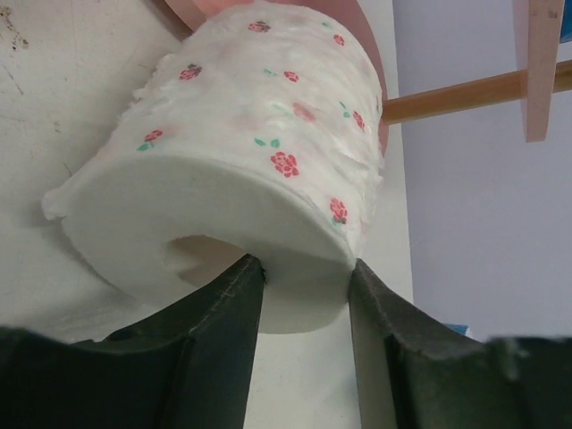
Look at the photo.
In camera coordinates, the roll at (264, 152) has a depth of 11.1 cm.
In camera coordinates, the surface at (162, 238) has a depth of 13.6 cm.
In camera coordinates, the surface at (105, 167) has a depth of 11.4 cm.
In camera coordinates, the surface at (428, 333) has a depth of 7.3 cm.
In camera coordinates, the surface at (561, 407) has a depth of 2.8 cm.
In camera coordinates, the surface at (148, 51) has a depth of 21.0 cm.
